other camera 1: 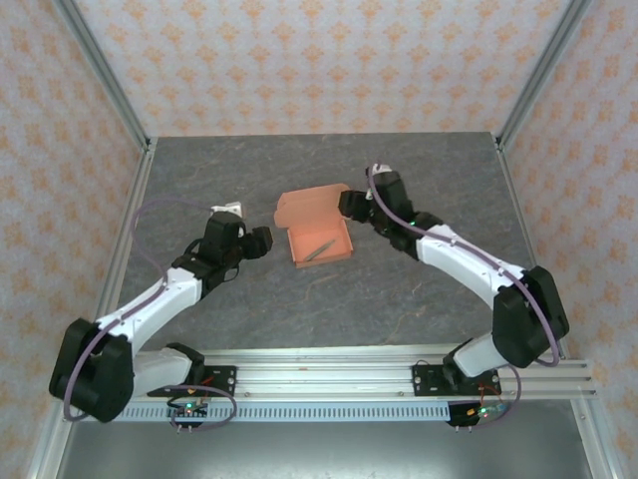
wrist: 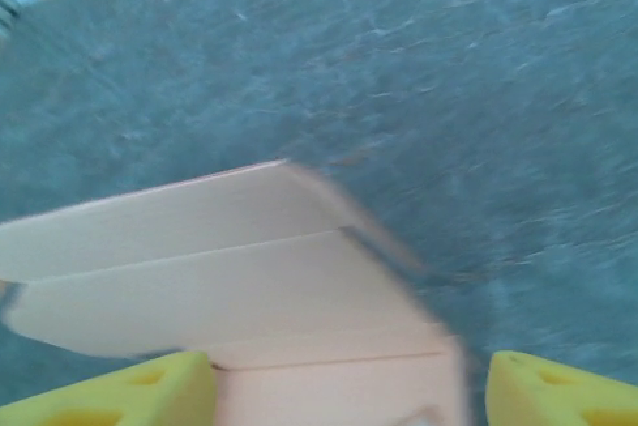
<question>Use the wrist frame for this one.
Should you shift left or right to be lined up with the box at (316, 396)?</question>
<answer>Left, I think.</answer>
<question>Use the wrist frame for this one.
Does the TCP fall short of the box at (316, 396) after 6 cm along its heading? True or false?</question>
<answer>True</answer>
